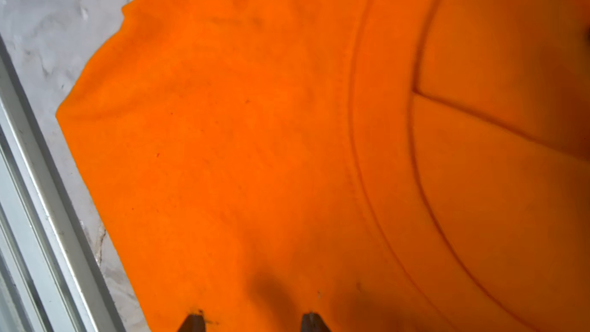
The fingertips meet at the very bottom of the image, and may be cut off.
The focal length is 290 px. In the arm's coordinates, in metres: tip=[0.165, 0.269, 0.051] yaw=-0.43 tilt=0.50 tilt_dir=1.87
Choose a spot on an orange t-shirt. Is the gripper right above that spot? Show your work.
Orange t-shirt: pixel (249, 132)
Going straight down, the gripper lands at: (276, 290)
Gap right in the image ≈ -0.011 m
Gap up in the image ≈ 0.061 m
Image right, in the arm's axes = (cos(yaw), sin(yaw)) = (cos(-0.43), sin(-0.43)) = (0.909, -0.417)
Image up, in the arm's axes = (-sin(yaw), cos(yaw)) = (0.417, 0.909)
Move = gap right × image right + gap up × image up = -0.011 × (0.909, -0.417) + 0.061 × (0.417, 0.909) = (0.015, 0.060) m
New position = tip + move = (0.165, 0.269) + (0.015, 0.060) = (0.180, 0.329) m
Length of the move = √(0.015² + 0.060²) = 0.062 m
Lined up (within 0.02 m)? 0.062 ≥ 0.02, so no
